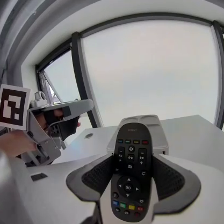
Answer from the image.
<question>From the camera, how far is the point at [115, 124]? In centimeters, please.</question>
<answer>102.2 centimeters</answer>
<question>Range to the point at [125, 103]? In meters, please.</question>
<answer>0.890 meters</answer>
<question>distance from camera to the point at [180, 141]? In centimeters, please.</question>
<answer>25.7 centimeters</answer>
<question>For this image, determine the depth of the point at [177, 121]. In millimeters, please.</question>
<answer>397 millimeters</answer>
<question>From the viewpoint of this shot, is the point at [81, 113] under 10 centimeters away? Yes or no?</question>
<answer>No</answer>
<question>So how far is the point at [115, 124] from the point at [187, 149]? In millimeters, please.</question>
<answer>853 millimeters</answer>
